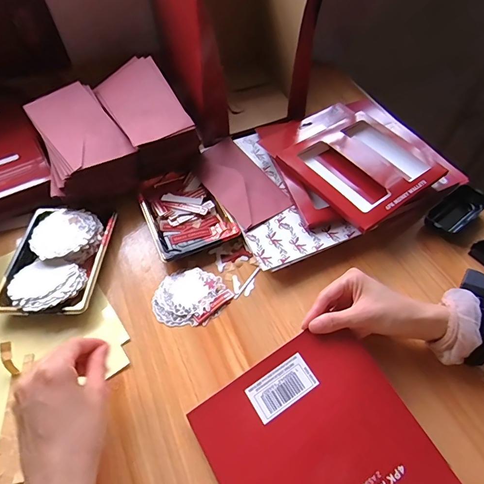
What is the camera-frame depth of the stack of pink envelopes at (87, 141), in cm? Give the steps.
Edges: (67, 85), (103, 197)
Actual size parallel to the image plane: about 18.0 cm
Size in pixels = sqrt((103 - 67)^2 + (197 - 85)^2) = 118 px
Focal length: about 360 px
Distance from the camera = focal length * actual size / size in pixels = 360 * 18.0 / 118 = 54.9 cm
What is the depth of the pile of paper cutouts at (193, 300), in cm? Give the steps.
Edges: (153, 297), (233, 297)
Actual size parallel to the image plane: about 10.6 cm
Size in pixels = 233 - 153 = 80 px
Distance from the camera = focal length * actual size / size in pixels = 360 * 10.6 / 80 = 47.7 cm
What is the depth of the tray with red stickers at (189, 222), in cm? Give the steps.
Edges: (159, 254), (236, 224)
Actual size parallel to the image plane: about 12.6 cm
Size in pixels = sqrt((236 - 159)^2 + (254 - 224)^2) = 83 px
Distance from the camera = focal length * actual size / size in pixels = 360 * 12.6 / 83 = 54.7 cm
